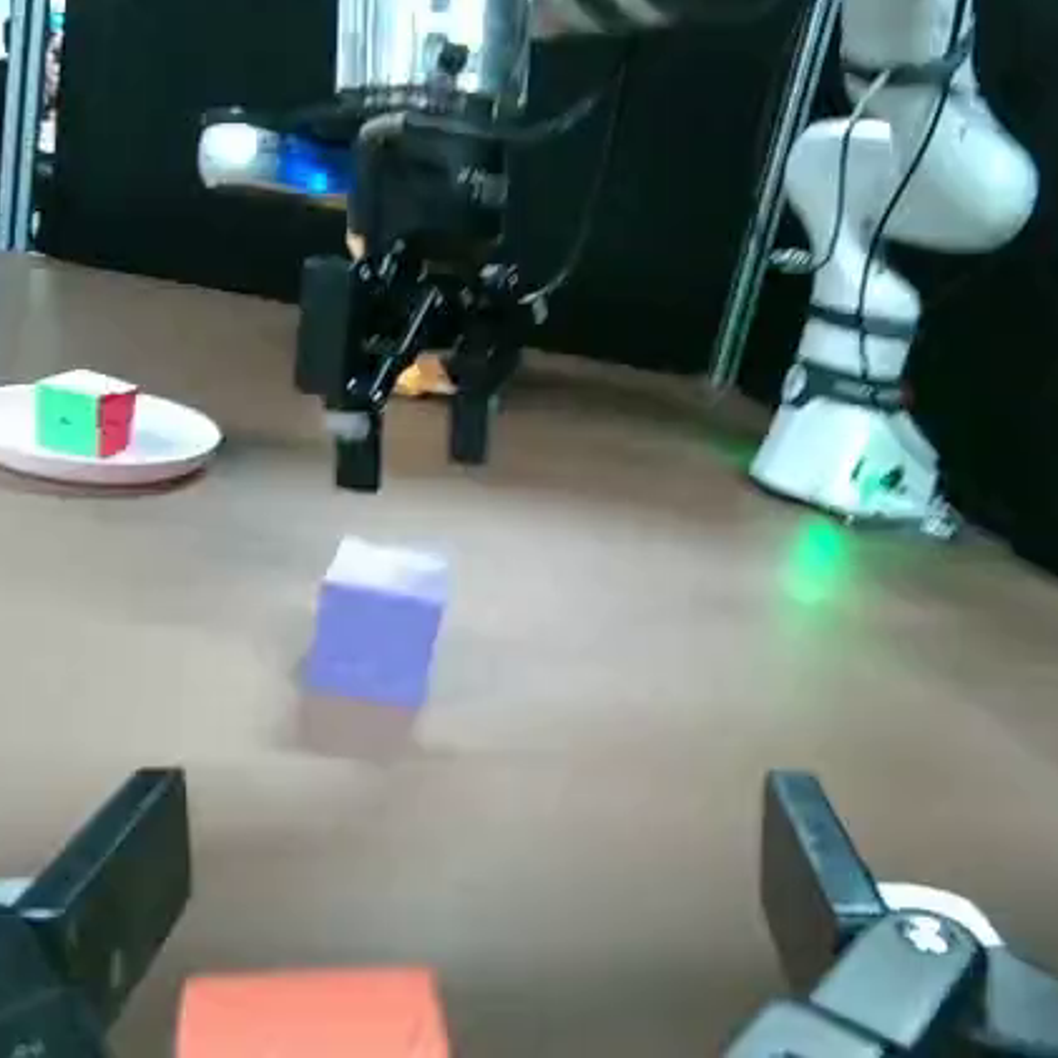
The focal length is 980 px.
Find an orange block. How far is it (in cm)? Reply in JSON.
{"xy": [315, 1021], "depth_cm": 23.1}
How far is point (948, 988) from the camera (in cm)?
8.7
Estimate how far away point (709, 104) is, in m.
1.588
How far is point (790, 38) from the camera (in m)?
1.578
